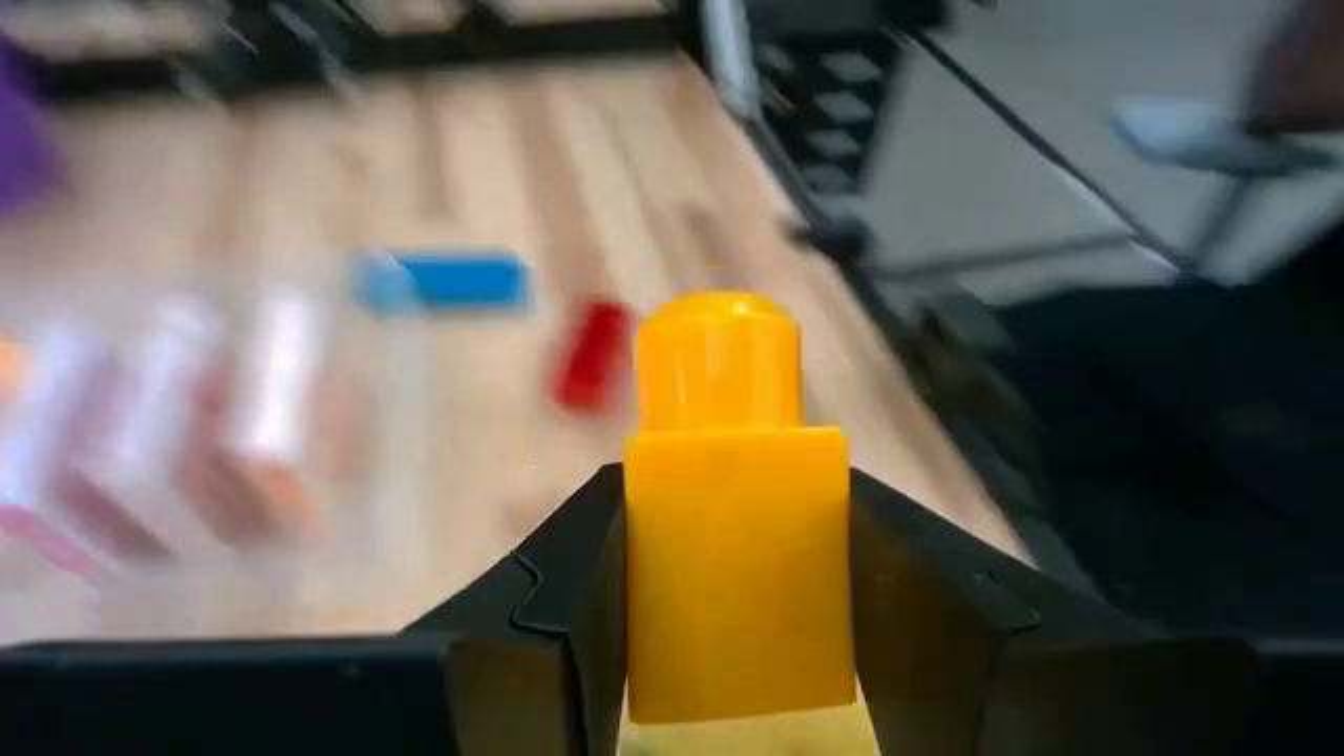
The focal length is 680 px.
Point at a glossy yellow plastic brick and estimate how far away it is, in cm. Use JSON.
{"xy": [740, 647], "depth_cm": 8.8}
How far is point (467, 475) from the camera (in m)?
0.332
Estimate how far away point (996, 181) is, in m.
2.095
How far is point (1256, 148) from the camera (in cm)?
68.7
